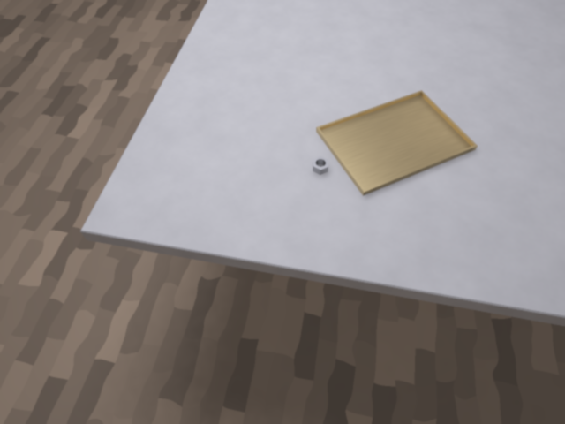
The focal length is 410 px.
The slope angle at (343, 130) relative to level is 0 degrees.
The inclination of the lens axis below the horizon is 56 degrees.
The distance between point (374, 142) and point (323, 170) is 12 cm.
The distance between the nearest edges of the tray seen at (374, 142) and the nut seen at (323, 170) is 2 cm.
